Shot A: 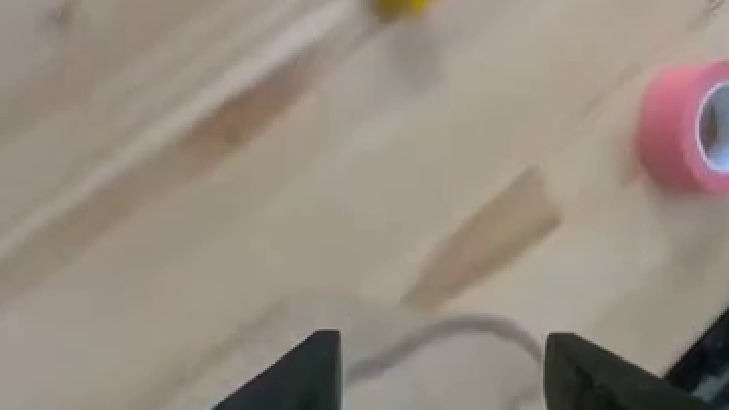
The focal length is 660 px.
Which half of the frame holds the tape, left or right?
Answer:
Right.
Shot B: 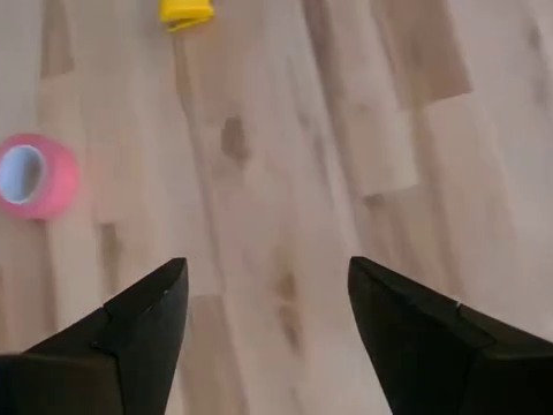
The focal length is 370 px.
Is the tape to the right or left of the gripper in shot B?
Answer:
Left.
